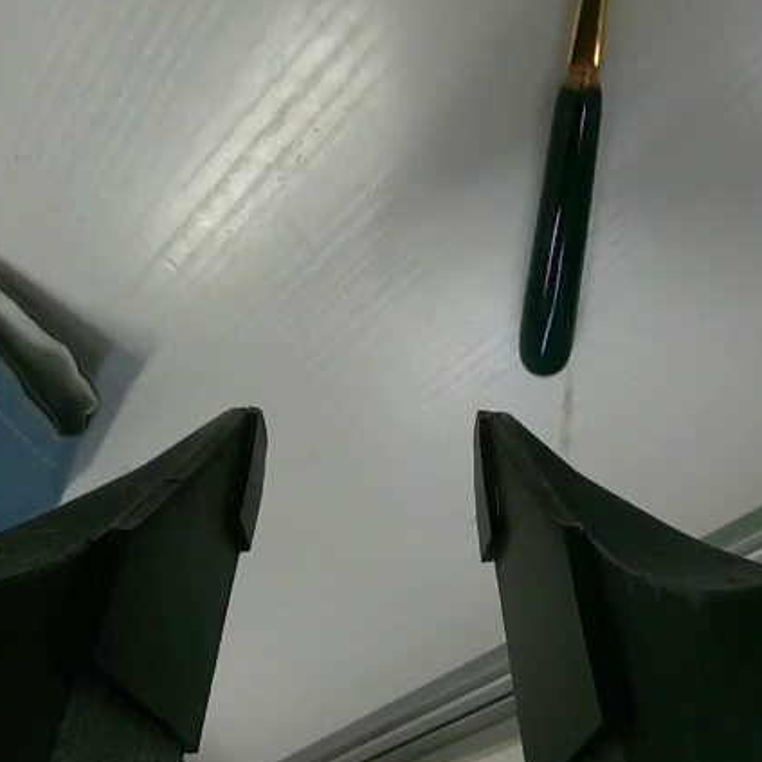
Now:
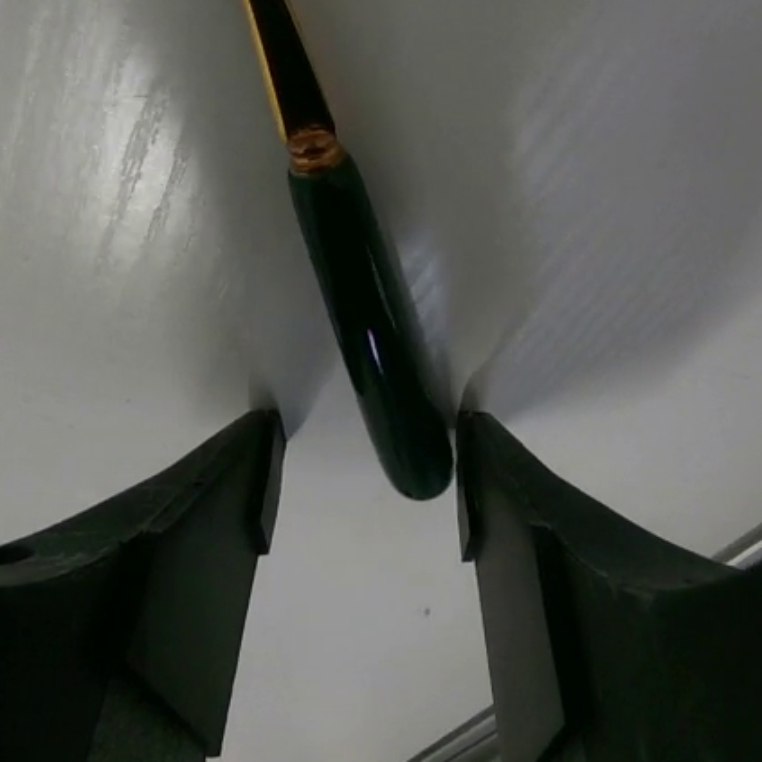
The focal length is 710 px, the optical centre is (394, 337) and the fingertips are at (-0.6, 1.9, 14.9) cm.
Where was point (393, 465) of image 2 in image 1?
[532, 331]
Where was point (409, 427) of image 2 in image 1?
[558, 300]
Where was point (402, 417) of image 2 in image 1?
[557, 289]
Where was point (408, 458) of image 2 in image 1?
[550, 329]
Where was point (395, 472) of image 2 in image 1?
[528, 343]
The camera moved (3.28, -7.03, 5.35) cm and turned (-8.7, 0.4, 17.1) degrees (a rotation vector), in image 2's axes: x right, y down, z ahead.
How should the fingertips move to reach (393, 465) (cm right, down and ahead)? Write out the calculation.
Same point in image 1: (532, 331)
Lens distortion: small
Without the rotation = (532, 331) rotated by (8.7, -0.4, -17.1) degrees = (505, 183)
Shift in y = 183 - 465 = -282 px
Pixels from centre = 183 - 337 = -154 px
Depth = (focal length * move down - pixels from centre * move ahead) / shift = (710 * (-7.03) - (-154) * 5.35) / (-282) = (-4991.3 - (-823.9)) / (-282) = -4167.4 / (-282) = 14.8 cm
Right of the camera = (x - centre x) * depth / focal length = (393 - 394) * 14.8 / 710 = 0.0 cm
Down from the camera = (y - centre y) * depth / focal length = (465 - 337) * 14.8 / 710 = 2.7 cm
Offset = (right, down, depth) - fingertips = (0.0, 2.7, 14.8) - (-0.6, 1.9, 14.9) = (0.6, 0.8, -0.1) cm
Would closing now pinch that exact spot? yes
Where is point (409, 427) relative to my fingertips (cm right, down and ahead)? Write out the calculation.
Same point in image 1: (558, 300)
Lens distortion: small
Without the rotation = (558, 300) rotated by (8.7, -0.4, -17.1) degrees = (522, 144)
Shift in y = 144 - 427 = -283 px
Pixels from centre = 144 - 337 = -193 px
Depth = (focal length * move down - pixels from centre * move ahead) / shift = (710 * (-7.03) - (-193) * 5.35) / (-283) = (-4991.3 - (-1032.55)) / (-283) = -3958.75 / (-283) = 14.0 cm
Right of the camera = (x - centre x) * depth / focal length = (409 - 394) * 14.0 / 710 = 0.3 cm
Down from the camera = (y - centre y) * depth / focal length = (427 - 337) * 14.0 / 710 = 1.8 cm
Offset = (right, down, depth) - fingertips = (0.3, 1.8, 14.0) - (-0.6, 1.9, 14.9) = (0.9, -0.1, -0.9) cm
Would closing now pinch that exact spot? yes
